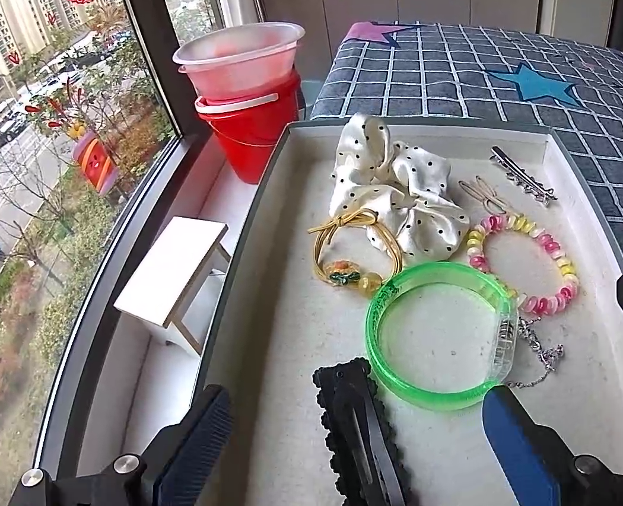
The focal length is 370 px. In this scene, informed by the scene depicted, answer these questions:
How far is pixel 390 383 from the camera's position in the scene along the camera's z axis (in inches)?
5.92

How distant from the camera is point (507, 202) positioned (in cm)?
22.2

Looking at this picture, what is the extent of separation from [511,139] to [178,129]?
1.191 metres

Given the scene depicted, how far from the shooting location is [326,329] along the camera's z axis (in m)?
0.187

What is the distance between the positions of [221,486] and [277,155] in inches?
8.24

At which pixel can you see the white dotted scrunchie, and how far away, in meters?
(395, 188), 0.206 meters

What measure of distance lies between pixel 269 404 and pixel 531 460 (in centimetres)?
12.8

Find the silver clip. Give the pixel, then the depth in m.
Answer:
[523, 175], 0.229 m

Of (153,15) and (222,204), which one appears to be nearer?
(153,15)

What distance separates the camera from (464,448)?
13.2cm

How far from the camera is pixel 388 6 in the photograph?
3.907 feet

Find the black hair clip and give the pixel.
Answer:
[364, 449]

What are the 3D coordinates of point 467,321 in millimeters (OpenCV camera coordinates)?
(79, 34, 172)

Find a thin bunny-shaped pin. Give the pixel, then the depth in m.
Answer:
(482, 193), 0.229 m

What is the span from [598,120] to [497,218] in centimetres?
24.3

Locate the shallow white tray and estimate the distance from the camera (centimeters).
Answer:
[259,216], 21.6 centimeters

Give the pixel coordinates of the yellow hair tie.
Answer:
(346, 252)

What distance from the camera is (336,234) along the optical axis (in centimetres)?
22.9

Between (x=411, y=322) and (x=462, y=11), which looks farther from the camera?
(x=462, y=11)

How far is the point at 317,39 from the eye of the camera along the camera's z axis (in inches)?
53.17

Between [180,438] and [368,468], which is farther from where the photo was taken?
[368,468]

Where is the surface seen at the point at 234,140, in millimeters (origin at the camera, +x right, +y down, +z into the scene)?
(-241, -347, 1080)

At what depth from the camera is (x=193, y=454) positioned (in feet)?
0.259
